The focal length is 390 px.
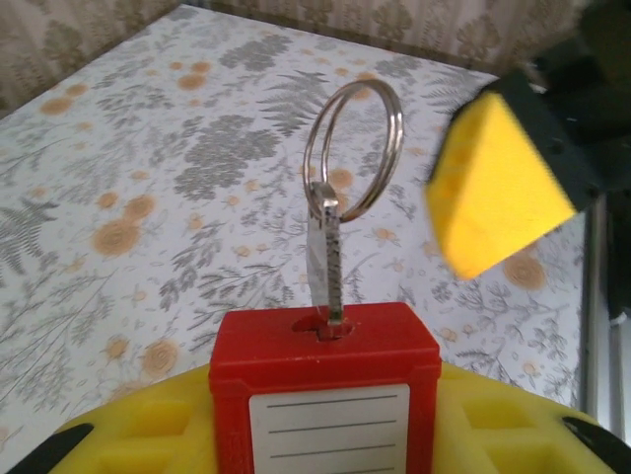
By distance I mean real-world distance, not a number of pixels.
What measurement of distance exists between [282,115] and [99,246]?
0.275 metres

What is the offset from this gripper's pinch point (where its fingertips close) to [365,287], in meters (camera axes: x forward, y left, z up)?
(0.259, -0.041, -0.012)

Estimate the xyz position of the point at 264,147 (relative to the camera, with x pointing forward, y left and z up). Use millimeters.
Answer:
(469, 66, 110)

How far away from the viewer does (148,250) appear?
37.4 centimetres

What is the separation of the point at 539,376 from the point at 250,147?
37.9 centimetres

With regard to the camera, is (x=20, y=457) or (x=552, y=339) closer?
(x=20, y=457)

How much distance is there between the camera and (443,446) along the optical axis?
0.062 m

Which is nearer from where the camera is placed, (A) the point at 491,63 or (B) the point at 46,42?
(B) the point at 46,42

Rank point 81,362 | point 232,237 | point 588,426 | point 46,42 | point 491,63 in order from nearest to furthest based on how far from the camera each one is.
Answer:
point 588,426, point 81,362, point 232,237, point 46,42, point 491,63

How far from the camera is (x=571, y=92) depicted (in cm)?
14.5

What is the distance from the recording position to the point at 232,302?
0.341 meters

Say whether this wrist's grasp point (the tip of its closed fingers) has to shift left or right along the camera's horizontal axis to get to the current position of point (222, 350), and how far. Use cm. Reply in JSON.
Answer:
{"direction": "left", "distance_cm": 1.8}

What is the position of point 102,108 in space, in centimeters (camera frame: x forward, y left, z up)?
(51.4, 29.3, 17.5)

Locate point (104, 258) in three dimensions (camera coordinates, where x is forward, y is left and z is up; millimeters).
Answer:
(368, 207, -20)

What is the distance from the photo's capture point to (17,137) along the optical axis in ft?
1.556

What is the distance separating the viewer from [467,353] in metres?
0.316

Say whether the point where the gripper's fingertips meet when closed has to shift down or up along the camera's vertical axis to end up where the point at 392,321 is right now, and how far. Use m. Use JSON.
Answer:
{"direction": "up", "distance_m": 0.019}

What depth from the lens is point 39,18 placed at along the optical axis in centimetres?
52.8

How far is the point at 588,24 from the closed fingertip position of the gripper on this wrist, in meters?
0.133

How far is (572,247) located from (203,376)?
1.355ft

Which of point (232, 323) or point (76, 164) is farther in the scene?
point (76, 164)

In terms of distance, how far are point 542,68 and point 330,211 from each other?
132 millimetres

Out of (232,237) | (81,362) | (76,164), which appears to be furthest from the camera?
(76,164)

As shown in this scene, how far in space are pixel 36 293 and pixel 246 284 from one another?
0.620 ft

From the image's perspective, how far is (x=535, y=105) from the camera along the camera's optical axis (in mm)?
142

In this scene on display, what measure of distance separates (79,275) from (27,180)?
16.4 centimetres

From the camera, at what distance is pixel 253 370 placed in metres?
0.060
